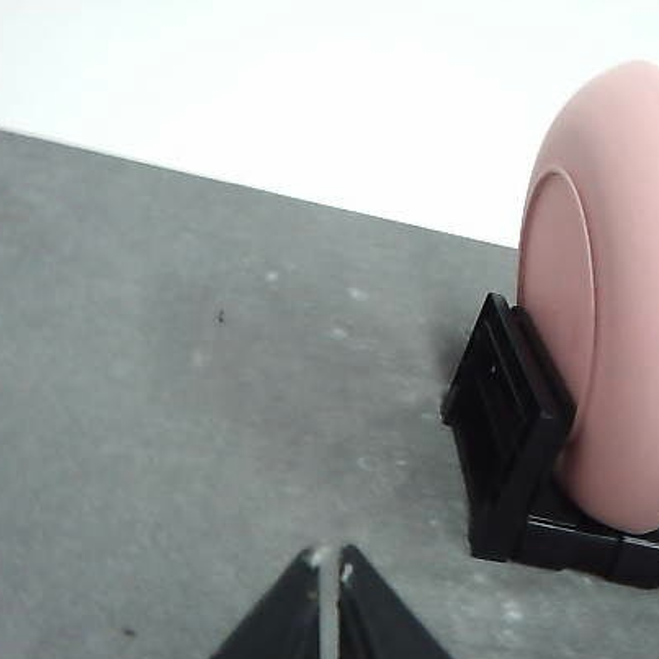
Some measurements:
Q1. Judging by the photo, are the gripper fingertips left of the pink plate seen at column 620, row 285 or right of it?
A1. left

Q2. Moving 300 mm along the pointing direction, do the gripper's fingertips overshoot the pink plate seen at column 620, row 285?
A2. yes

